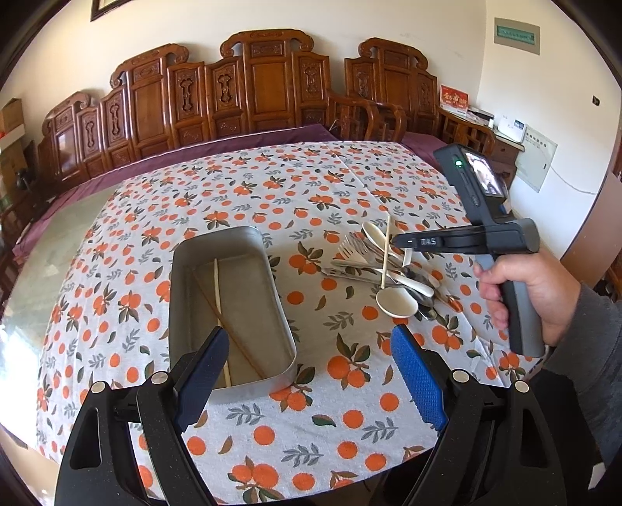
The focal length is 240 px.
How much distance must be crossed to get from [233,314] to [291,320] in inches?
2.92

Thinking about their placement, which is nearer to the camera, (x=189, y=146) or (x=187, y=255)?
(x=187, y=255)

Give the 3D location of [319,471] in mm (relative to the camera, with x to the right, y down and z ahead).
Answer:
(9, 195, 164)

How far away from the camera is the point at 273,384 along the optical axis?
0.199m

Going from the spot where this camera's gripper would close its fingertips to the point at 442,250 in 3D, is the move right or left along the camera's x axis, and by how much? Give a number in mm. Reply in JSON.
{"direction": "right", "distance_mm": 117}

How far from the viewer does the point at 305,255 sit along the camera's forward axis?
1.173 ft

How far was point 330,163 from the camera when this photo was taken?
59.4 cm

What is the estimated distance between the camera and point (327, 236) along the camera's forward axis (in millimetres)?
387

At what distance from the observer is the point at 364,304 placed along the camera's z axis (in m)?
0.300

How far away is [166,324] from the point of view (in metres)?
0.267

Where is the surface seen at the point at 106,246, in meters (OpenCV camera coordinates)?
(-0.432, -0.039, 0.367)

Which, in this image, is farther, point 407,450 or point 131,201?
point 131,201

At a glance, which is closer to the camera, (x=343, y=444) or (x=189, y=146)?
(x=343, y=444)

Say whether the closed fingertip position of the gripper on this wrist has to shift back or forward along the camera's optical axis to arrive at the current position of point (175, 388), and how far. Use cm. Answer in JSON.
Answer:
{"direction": "back", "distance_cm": 6.2}

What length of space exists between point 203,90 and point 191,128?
23.6 centimetres

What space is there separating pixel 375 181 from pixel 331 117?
2.917 feet

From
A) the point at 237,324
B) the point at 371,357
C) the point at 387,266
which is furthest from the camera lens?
the point at 387,266

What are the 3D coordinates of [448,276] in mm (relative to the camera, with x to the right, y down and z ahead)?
(217, 18, 334)

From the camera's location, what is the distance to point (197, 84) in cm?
92.6

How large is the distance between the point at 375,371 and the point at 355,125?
100.9 centimetres

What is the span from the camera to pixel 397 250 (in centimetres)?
37.1

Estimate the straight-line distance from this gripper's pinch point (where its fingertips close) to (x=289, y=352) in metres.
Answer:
0.139

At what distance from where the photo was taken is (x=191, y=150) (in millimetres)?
1017

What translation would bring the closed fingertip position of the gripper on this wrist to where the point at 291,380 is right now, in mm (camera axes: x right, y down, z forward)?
(-19, 80, 88)

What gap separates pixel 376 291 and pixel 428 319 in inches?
3.23

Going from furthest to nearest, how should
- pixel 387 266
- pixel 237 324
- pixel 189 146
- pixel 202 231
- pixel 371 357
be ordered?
pixel 189 146 > pixel 202 231 > pixel 387 266 > pixel 237 324 > pixel 371 357

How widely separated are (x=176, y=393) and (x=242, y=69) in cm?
145.7
